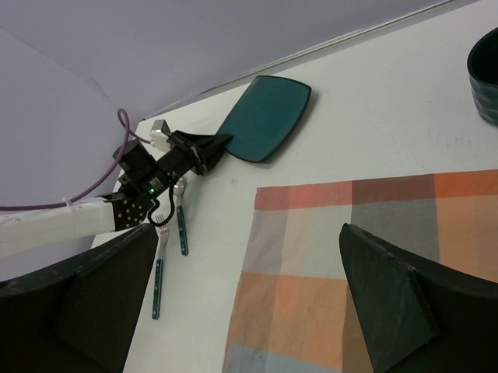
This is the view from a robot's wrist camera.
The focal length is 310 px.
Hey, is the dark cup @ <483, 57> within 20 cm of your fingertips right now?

No

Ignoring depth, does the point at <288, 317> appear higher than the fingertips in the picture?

No

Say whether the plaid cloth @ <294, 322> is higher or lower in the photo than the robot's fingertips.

Lower

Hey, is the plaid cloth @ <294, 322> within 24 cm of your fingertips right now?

No

